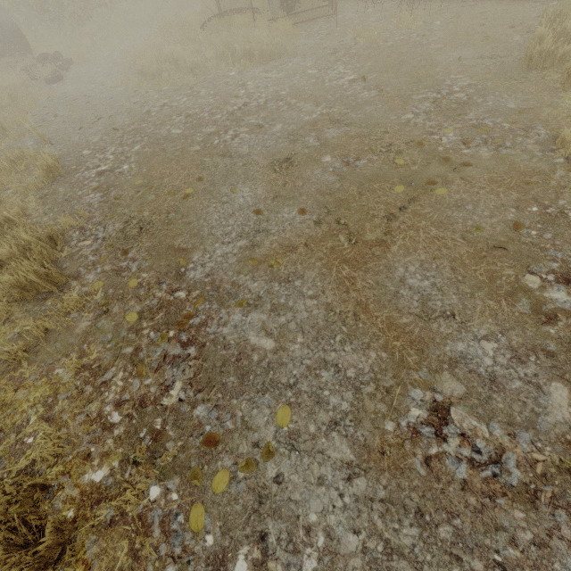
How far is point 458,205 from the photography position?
3059 mm

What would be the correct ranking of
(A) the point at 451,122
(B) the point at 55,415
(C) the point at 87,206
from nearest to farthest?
(B) the point at 55,415 < (A) the point at 451,122 < (C) the point at 87,206

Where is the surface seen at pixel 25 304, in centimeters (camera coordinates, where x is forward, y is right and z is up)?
(329, -300, -22)

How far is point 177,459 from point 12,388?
188 cm

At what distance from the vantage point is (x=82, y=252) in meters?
3.70

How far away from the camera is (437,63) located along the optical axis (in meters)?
5.35

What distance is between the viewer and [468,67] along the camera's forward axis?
16.5 feet

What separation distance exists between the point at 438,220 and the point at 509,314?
1171mm

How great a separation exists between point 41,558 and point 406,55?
8.54 meters

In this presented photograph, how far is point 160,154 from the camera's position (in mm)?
5043

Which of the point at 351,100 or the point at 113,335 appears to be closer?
the point at 113,335

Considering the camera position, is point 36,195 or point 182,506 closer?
point 182,506

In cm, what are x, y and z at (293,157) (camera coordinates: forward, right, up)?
(423, 11, 190)

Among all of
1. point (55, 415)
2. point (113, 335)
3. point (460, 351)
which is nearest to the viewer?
point (460, 351)

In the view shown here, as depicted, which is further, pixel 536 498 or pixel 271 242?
pixel 271 242

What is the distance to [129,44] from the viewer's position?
11.7 meters

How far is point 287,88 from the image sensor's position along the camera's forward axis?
5.88 meters

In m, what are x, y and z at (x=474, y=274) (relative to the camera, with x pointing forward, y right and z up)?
(2.52, 1.67, 0.10)

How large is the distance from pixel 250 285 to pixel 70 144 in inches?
241

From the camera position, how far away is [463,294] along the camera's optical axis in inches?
95.3

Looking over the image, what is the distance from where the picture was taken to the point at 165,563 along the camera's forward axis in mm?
1704

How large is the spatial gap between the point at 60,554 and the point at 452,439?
2611 mm

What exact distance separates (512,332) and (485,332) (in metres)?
0.18
